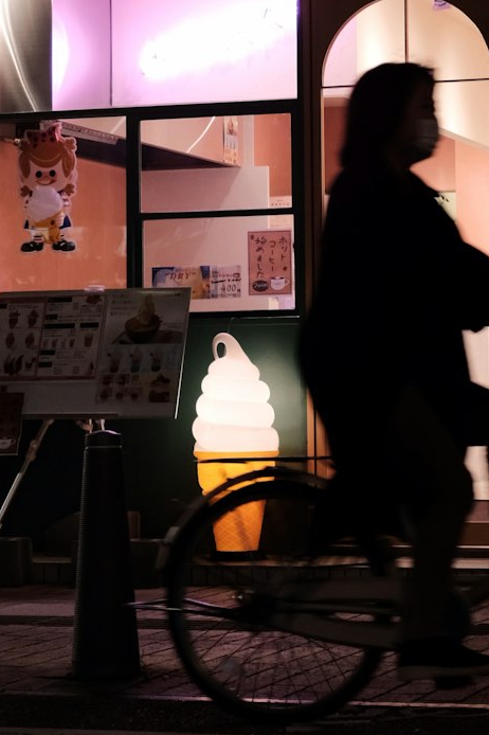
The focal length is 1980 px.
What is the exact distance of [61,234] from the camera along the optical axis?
1177cm

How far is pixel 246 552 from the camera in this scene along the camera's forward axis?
19.8 feet

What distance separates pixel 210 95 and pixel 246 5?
57cm

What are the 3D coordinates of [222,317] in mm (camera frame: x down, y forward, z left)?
(-288, 11332, 124)

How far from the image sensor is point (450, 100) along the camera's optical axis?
11.0m

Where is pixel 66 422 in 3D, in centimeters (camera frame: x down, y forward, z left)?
(31, 1159, 104)

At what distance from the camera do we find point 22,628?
9.08 m

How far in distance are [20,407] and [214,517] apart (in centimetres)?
543

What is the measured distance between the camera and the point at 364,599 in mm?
5744

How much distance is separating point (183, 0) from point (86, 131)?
3.19 ft

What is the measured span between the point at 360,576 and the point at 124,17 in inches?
262

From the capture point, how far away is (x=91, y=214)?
11717mm

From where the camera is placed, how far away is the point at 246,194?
11.4 meters

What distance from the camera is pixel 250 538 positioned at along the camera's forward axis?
601 centimetres

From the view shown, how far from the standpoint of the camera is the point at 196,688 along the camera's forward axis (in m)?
6.75

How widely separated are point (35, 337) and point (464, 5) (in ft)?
10.1

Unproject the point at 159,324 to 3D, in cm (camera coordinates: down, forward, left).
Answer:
(-24, 1101, 47)
